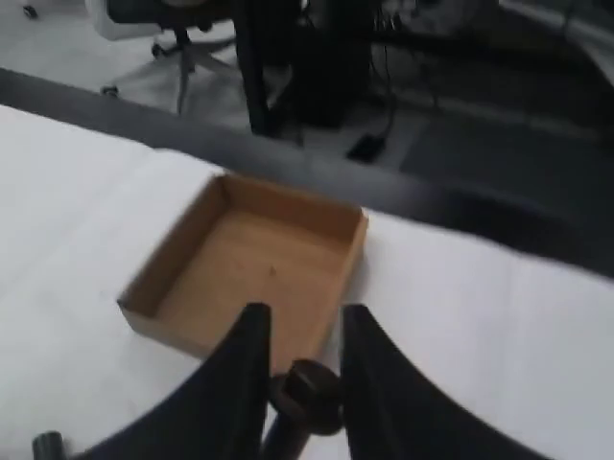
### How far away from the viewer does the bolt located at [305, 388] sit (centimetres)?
approximately 10.4 centimetres

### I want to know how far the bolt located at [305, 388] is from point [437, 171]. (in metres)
approximately 0.913 metres

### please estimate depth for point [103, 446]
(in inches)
approximately 2.4 inches

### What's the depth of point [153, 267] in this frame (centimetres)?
approximately 37.9 centimetres

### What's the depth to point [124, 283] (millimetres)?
approximately 413 millimetres

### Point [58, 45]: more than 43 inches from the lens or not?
yes

